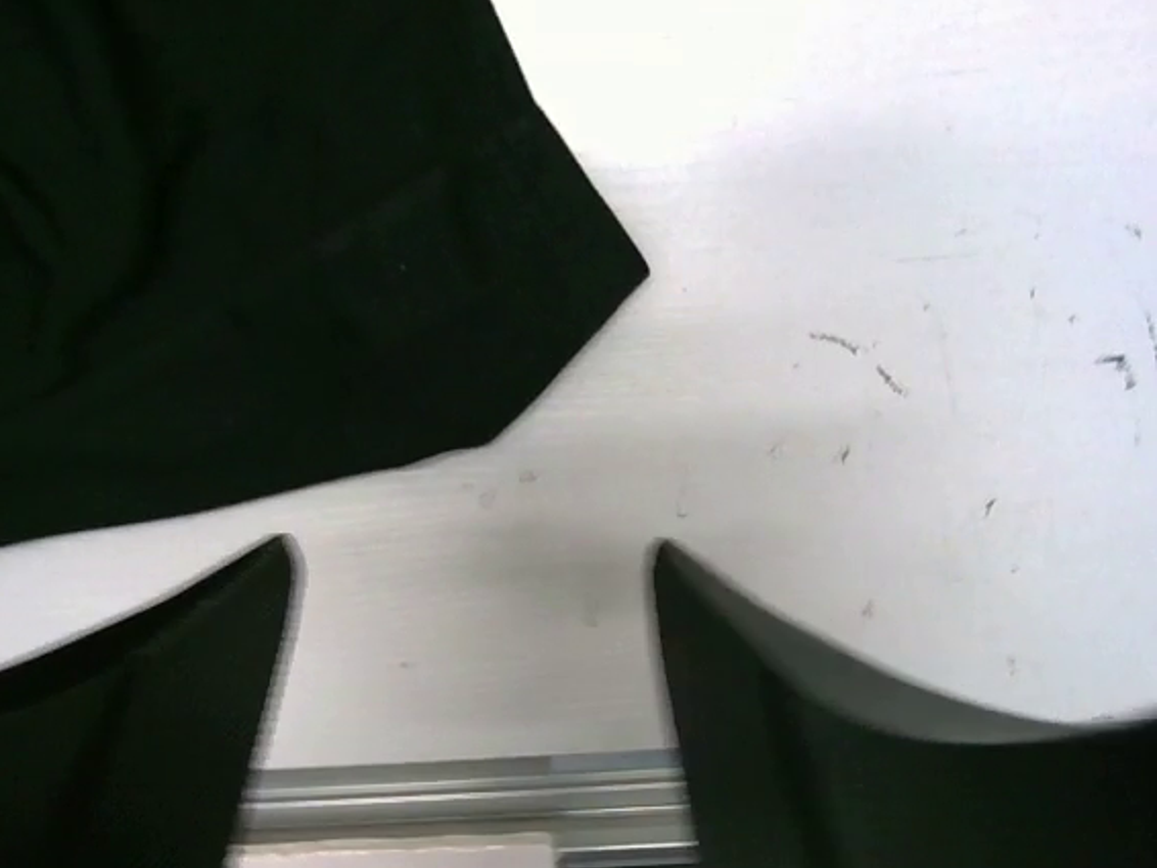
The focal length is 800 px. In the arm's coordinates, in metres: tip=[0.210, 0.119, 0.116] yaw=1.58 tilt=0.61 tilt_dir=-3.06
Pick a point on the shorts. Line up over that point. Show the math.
Shorts: pixel (158, 235)
Going straight down, the gripper lands at: (502, 431)
Offset right in the picture ~ -0.101 m
Offset up in the picture ~ 0.058 m
Picture right, in the arm's axes = (cos(yaw), sin(yaw)) = (cos(1.58), sin(1.58)) = (-0.009, 1.000)
Picture up, in the arm's axes = (-sin(yaw), cos(yaw)) = (-1.000, -0.009)
Move = offset right * picture right + offset up * picture up = -0.101 * (-0.009, 1.000) + 0.058 * (-1.000, -0.009) = (-0.057, -0.102) m
Goal = tip + move = (0.210, 0.119) + (-0.057, -0.102) = (0.153, 0.017) m
Distance to move = sqrt((-0.057)**2 + (-0.102)**2) = 0.117 m
Already lined up (within 0.02 m)? 0.117 >= 0.02, so no
